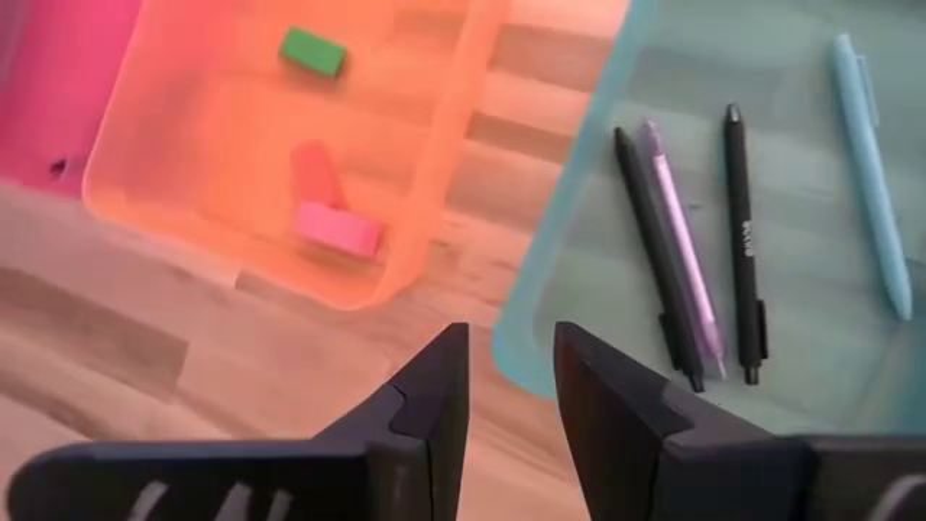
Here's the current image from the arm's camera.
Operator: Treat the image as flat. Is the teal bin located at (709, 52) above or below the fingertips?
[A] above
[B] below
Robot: A
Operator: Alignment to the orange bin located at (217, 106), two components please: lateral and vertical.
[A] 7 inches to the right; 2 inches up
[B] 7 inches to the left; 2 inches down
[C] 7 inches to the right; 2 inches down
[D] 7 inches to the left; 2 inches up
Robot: D
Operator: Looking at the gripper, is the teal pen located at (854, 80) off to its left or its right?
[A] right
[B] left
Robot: A
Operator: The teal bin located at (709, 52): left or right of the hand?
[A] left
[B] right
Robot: B
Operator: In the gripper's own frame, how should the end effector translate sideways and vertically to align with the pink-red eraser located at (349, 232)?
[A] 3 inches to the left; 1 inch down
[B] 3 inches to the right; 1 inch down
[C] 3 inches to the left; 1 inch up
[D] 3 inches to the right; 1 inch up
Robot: A
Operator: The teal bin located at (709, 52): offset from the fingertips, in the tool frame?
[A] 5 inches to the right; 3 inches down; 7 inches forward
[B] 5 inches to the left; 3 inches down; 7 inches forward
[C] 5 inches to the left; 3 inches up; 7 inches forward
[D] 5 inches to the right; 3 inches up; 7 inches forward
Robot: D
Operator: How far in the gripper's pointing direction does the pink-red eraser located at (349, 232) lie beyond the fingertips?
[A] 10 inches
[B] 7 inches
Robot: B
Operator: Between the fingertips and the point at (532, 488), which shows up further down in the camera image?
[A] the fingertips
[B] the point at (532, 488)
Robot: B
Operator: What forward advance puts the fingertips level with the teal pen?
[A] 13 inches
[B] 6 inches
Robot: B
